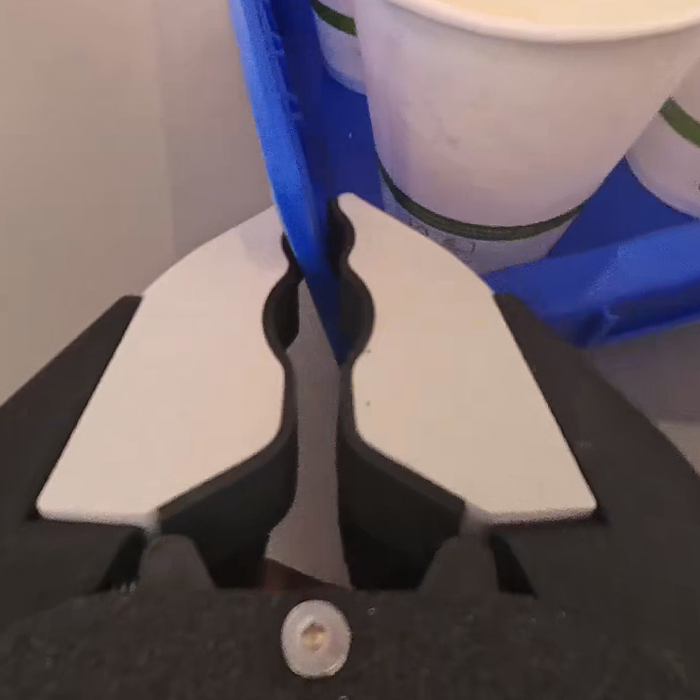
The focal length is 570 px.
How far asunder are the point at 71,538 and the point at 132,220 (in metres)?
0.17

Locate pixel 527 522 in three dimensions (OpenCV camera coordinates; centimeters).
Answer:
(1.9, 1.8, 6.8)

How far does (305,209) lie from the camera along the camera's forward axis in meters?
0.10

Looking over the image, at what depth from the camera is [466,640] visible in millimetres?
55

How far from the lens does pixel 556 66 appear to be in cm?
9.2

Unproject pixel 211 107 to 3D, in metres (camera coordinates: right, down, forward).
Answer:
(-0.060, -0.107, 0.229)

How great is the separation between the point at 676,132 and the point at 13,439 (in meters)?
0.19

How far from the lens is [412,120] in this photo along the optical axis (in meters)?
0.12

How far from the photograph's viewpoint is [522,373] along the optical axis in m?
0.08

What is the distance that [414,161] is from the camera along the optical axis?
0.14 metres

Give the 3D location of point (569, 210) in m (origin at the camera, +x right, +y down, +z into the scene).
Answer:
(0.057, -0.038, 0.147)

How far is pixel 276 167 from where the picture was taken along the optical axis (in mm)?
100

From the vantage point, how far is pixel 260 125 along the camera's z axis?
10.2 centimetres

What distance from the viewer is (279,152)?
0.329ft
